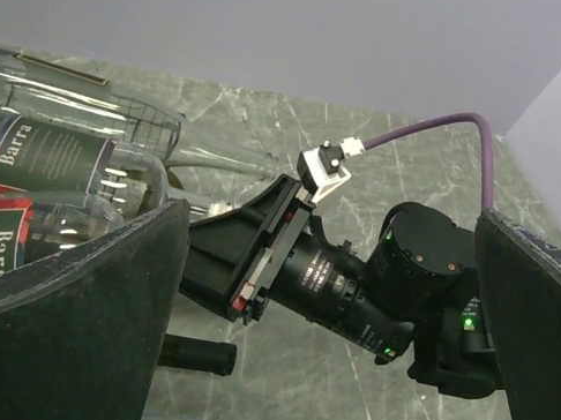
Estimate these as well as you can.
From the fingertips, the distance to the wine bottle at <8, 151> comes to 343 mm.
